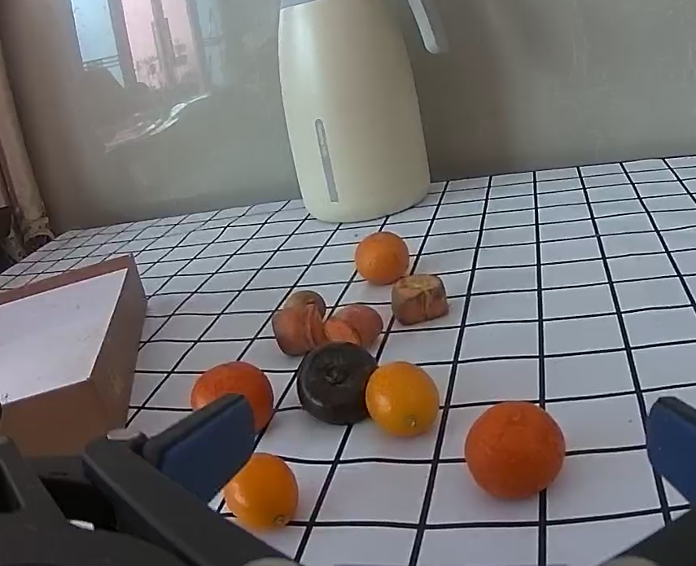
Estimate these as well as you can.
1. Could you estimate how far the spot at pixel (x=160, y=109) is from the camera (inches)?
29.5 inches.
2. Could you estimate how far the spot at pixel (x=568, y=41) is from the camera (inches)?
22.7 inches.
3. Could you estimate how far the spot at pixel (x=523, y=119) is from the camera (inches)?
24.7 inches.
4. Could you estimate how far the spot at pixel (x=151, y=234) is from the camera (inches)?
27.8 inches.
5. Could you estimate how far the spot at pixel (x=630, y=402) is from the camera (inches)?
10.1 inches.
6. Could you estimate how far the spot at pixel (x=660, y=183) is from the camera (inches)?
19.8 inches.
